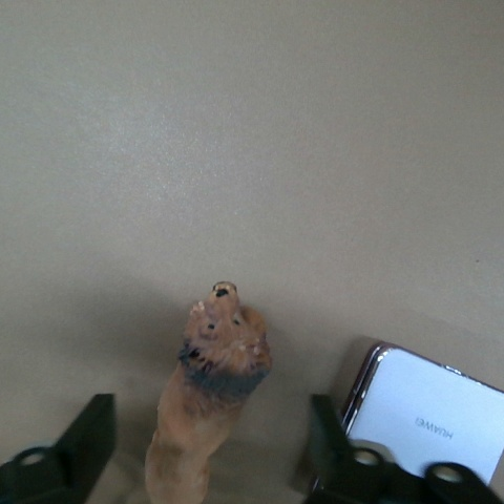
Input: From the wrist camera view, how far is the phone from the fingertips? [cm] Tell me briefly.
Output: Roughly 8.6 centimeters.
